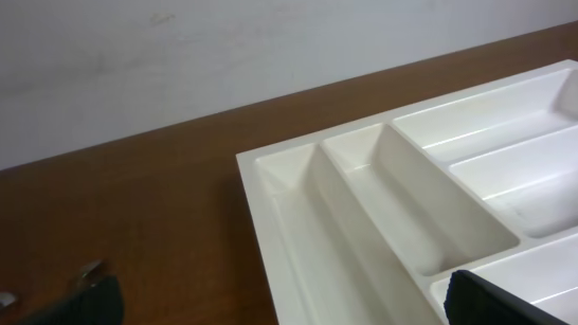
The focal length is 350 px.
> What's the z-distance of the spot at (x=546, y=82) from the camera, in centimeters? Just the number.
41.8
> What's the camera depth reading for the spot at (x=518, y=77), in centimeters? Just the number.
42.0
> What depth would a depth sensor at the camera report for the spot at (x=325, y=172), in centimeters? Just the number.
36.4
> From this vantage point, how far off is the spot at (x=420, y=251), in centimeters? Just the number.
29.3
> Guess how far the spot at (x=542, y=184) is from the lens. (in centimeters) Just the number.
32.8
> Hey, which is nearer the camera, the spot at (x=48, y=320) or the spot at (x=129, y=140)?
spot at (x=48, y=320)
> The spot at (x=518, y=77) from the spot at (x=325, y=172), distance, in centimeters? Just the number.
27.3
